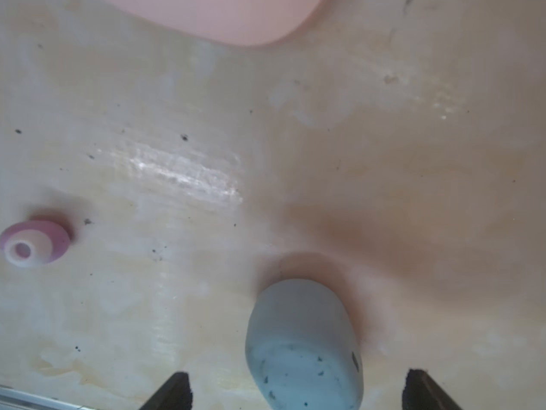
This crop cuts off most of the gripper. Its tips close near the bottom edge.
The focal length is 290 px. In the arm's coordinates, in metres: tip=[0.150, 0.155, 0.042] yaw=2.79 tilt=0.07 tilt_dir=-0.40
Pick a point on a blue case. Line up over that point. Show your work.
Blue case: at (305, 355)
Spot straight below the gripper: (298, 371)
Gap right in the image ~ 0.002 m
Gap up in the image ~ 0.007 m
Image right, in the arm's axes = (cos(yaw), sin(yaw)) = (cos(2.79), sin(2.79)) = (-0.939, 0.344)
Image up, in the arm's axes = (-sin(yaw), cos(yaw)) = (-0.344, -0.939)
Move = gap right * image right + gap up * image up = 0.002 * (-0.939, 0.344) + 0.007 * (-0.344, -0.939) = (-0.004, -0.006) m
Goal = tip + move = (0.150, 0.155) + (-0.004, -0.006) = (0.146, 0.149) m
Length of the move = sqrt((-0.004)**2 + (-0.006)**2) = 0.007 m
Lined up before the move (within 0.02 m)? 0.007 < 0.02, so yes
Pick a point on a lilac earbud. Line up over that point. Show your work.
Lilac earbud: at (34, 243)
Spot straight below the gripper: (298, 371)
Gap right in the image ~ -0.092 m
Gap up in the image ~ 0.038 m
Image right, in the arm's axes = (cos(yaw), sin(yaw)) = (cos(2.79), sin(2.79)) = (-0.939, 0.344)
Image up, in the arm's axes = (-sin(yaw), cos(yaw)) = (-0.344, -0.939)
Move = gap right * image right + gap up * image up = -0.092 * (-0.939, 0.344) + 0.038 * (-0.344, -0.939) = (0.073, -0.067) m
Goal = tip + move = (0.150, 0.155) + (0.073, -0.067) = (0.223, 0.088) m
Length of the move = sqrt(0.073**2 + (-0.067)**2) = 0.099 m
Lined up before the move (within 0.02 m)? 0.099 >= 0.02, so no
